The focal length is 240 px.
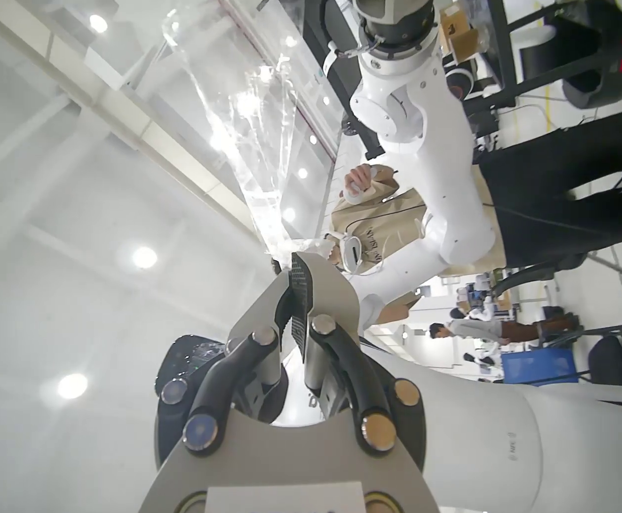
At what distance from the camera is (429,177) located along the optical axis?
1.140ft

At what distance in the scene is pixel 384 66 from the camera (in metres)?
0.239

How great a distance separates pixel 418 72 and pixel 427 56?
1.7cm

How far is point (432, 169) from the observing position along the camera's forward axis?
333 millimetres

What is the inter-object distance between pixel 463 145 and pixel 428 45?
13.8 centimetres

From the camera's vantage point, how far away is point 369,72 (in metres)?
0.255

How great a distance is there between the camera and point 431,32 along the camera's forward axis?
217 millimetres

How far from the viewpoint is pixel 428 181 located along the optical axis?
1.164 feet

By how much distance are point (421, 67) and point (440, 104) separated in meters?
0.053

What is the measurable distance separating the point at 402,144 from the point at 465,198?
143mm

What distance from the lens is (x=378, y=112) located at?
11.71 inches

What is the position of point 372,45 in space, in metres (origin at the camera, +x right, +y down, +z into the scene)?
(0.055, -0.190, 0.212)

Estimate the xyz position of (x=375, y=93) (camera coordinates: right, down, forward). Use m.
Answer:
(0.073, -0.185, 0.275)

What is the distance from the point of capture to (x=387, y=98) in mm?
274
